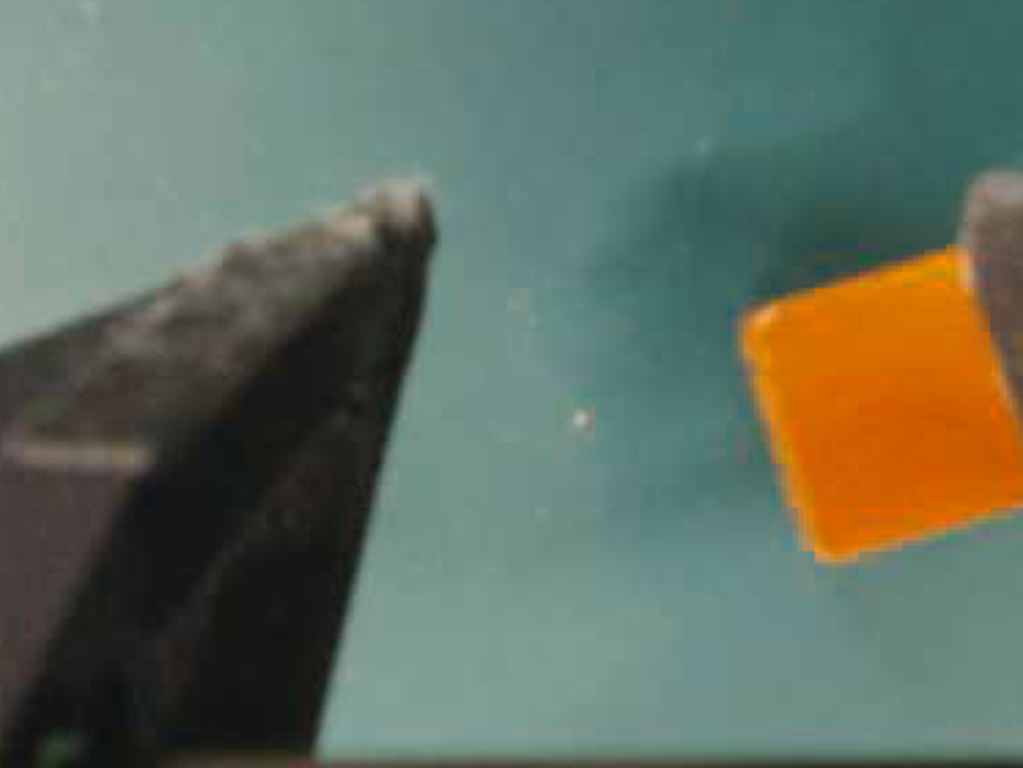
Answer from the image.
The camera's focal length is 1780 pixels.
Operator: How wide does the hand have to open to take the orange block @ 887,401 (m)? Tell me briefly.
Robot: The orange block @ 887,401 is roughly 0.021 m across.
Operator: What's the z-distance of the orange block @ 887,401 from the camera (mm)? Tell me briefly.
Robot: Looking through the camera, the orange block @ 887,401 is about 154 mm away.
